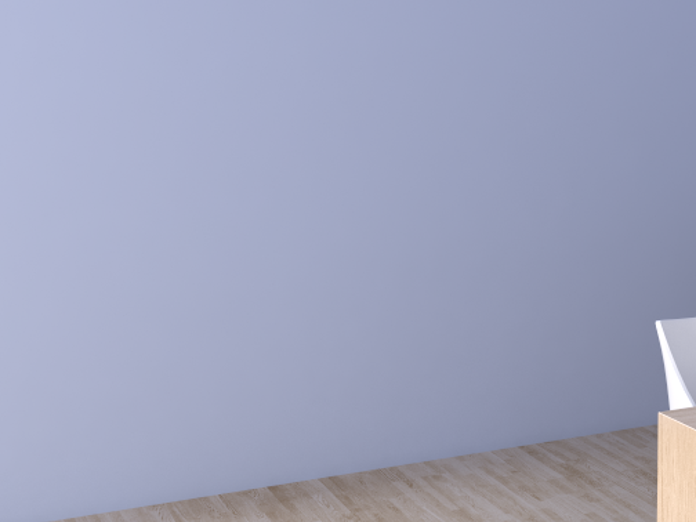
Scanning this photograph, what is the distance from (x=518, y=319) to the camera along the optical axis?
12.5 ft

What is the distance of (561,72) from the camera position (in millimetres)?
3718

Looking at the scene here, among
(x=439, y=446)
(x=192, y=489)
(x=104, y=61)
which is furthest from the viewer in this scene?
(x=439, y=446)

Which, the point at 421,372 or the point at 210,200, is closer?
the point at 210,200

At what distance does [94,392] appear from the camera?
132 inches

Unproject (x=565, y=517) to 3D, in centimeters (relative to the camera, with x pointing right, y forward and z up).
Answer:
(58, 334, -68)

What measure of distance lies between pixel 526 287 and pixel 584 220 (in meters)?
0.28

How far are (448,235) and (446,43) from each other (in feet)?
1.86

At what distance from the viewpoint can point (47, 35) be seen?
3142mm

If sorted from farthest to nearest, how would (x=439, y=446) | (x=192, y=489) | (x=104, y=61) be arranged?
1. (x=439, y=446)
2. (x=192, y=489)
3. (x=104, y=61)

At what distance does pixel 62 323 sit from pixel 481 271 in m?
1.26

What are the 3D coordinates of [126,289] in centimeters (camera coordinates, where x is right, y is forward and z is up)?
(-61, 334, -8)

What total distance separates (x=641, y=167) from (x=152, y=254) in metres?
1.58

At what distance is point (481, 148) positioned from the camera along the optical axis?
3662 millimetres

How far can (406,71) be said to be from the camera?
11.6ft

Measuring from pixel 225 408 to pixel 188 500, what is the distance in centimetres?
28

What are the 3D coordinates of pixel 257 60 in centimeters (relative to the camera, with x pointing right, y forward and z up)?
(-25, 336, 56)

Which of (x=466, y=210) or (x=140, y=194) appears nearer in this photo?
(x=140, y=194)

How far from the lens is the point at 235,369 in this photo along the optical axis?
3495mm

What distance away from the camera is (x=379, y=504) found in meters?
3.45

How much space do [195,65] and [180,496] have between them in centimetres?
122

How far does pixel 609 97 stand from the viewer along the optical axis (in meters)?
3.80

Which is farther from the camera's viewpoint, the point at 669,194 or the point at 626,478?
the point at 669,194
